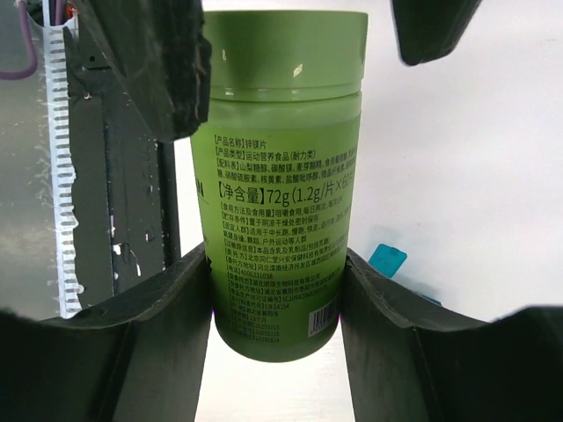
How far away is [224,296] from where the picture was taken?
11.0 cm

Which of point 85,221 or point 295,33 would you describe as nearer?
point 295,33

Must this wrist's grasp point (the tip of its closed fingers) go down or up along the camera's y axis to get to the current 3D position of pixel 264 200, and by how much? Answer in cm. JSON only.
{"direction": "up", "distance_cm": 2.0}

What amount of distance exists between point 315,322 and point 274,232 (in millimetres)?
39

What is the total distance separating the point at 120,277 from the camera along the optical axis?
1.260 feet

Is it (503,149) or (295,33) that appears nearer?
(295,33)

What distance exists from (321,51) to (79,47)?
420mm

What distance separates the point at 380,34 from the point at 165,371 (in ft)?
1.25

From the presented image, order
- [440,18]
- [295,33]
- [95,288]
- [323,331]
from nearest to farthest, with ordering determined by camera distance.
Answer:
[295,33] < [440,18] < [323,331] < [95,288]

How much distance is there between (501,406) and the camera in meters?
0.04

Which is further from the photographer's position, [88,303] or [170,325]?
[88,303]

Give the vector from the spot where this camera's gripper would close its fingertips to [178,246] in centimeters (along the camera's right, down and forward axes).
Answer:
(-11.3, 2.2, 23.3)

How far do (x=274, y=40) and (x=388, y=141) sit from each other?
31.3 centimetres

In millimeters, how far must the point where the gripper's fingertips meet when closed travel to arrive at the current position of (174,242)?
262

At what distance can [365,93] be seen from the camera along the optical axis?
14.29 inches

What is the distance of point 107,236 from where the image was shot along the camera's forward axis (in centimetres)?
38.3

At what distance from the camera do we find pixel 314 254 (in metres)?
0.10

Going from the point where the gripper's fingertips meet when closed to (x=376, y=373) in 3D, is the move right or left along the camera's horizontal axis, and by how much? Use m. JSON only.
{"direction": "right", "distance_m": 0.026}

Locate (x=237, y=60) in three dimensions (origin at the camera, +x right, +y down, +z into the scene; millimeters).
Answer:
(-10, -32, 74)

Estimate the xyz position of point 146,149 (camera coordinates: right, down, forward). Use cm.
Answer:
(-15.2, -6.8, 38.3)

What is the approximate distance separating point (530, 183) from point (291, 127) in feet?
1.21

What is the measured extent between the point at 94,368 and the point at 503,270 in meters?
0.39

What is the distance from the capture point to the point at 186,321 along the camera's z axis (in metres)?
0.10

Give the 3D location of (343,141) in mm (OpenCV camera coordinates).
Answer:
(16, -18, 89)

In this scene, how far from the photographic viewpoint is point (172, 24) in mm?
44

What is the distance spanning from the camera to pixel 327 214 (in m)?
0.10

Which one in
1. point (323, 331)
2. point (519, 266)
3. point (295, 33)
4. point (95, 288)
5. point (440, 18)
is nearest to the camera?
point (295, 33)
